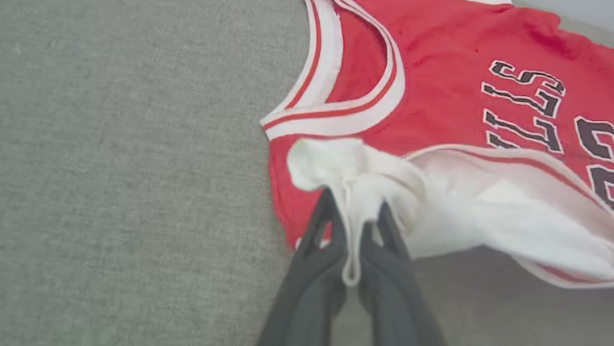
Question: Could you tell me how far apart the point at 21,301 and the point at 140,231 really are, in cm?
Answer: Approximately 5.0 centimeters

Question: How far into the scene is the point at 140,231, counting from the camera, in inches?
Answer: Approximately 7.5 inches

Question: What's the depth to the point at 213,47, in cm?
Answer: Approximately 26.2 centimeters

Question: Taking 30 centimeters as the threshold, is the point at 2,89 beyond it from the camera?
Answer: No

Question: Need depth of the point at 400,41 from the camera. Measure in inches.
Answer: Approximately 11.5 inches

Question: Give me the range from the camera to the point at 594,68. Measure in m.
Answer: Approximately 0.333 meters

